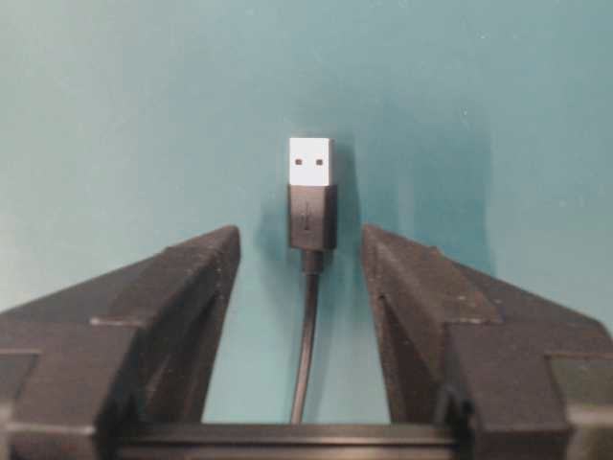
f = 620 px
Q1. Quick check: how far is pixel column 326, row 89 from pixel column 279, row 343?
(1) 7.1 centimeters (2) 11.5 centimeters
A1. (1)

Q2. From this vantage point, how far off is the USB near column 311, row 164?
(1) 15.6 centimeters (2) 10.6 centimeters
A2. (1)

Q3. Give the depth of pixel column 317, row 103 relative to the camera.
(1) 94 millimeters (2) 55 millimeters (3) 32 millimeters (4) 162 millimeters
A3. (4)

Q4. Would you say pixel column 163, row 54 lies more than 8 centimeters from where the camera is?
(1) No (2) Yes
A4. (2)

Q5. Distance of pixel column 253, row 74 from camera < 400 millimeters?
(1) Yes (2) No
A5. (1)

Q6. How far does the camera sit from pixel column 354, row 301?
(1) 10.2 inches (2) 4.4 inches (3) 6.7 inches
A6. (3)

